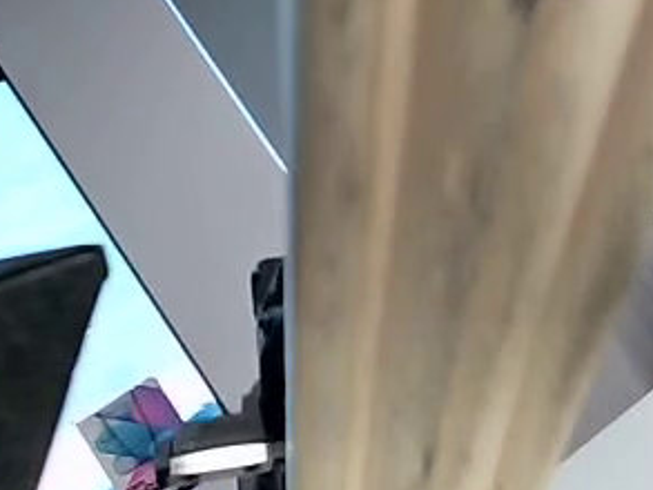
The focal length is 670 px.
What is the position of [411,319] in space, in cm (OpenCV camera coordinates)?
(1.0, 0.9, 7.8)

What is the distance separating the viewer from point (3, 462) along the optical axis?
0.07 m

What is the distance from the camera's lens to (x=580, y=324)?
7.9cm

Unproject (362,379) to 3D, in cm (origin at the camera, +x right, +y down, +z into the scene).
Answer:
(0.4, 1.7, 8.3)

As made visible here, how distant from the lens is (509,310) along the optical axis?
76 mm

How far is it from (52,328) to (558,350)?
59 mm

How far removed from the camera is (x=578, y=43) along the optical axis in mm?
61

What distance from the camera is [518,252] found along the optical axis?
7.3 centimetres

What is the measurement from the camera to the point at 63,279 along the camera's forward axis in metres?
0.08

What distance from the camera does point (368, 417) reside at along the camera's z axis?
0.280ft

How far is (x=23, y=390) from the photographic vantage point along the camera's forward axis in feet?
0.24

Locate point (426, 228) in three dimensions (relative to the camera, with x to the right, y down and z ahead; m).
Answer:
(0.011, -0.002, 0.071)

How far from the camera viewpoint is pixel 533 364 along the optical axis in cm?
8.1
